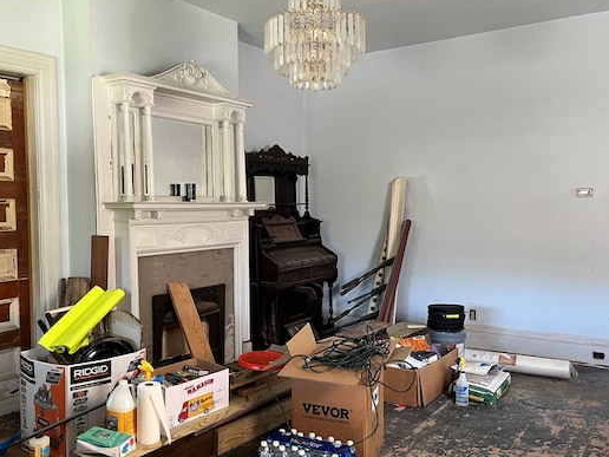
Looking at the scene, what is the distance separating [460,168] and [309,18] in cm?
303

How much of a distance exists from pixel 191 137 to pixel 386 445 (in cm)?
262

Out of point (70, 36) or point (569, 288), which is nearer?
point (70, 36)

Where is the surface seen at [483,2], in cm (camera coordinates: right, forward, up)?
(140, 447, 177)

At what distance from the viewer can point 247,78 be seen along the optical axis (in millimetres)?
5548

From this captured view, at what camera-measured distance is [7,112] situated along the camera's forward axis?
12.0 ft

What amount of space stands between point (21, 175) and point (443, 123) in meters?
3.70

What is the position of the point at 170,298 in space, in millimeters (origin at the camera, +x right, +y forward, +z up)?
(-943, 3996, -490)

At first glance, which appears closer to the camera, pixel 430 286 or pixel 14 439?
pixel 14 439

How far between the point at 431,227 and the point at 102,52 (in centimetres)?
336

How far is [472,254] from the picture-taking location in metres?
5.37

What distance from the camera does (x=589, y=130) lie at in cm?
480

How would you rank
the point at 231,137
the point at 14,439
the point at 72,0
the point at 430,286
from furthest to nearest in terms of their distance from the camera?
the point at 430,286, the point at 231,137, the point at 72,0, the point at 14,439

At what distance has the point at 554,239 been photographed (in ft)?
16.3

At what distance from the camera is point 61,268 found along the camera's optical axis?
3878 millimetres

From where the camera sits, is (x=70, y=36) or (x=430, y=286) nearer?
(x=70, y=36)

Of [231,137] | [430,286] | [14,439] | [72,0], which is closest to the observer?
[14,439]

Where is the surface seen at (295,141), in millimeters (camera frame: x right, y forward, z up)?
(-97, 6198, 952)

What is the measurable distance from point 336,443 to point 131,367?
3.69 feet

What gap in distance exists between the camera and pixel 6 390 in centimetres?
366

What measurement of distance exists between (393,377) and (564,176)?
2466 millimetres

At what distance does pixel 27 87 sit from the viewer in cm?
376

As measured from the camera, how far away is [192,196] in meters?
4.20
